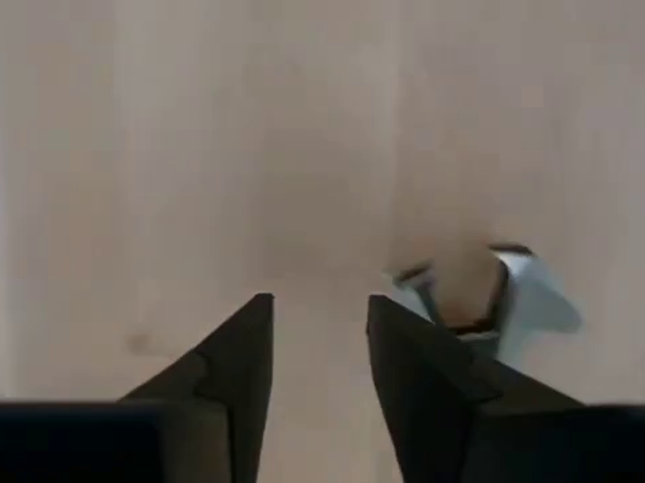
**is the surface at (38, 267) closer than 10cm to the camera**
Nope

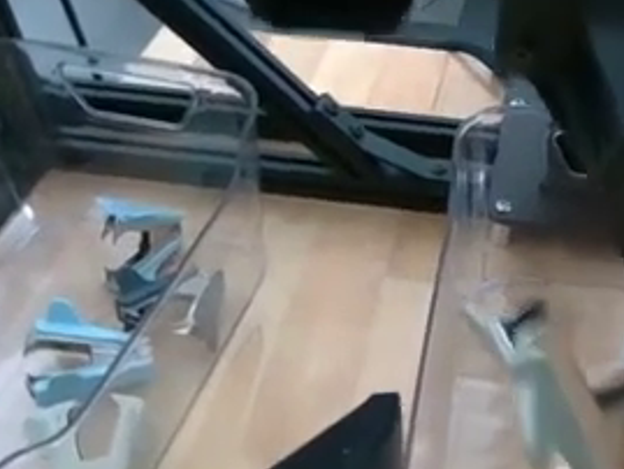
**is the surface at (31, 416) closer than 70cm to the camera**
Yep

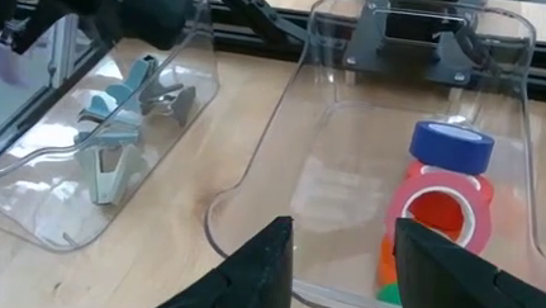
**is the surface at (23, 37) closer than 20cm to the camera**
Nope

